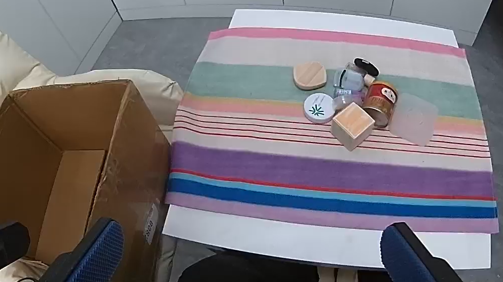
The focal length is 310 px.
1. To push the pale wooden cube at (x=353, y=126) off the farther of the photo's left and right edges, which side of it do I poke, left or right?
right
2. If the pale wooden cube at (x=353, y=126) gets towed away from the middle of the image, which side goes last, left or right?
left
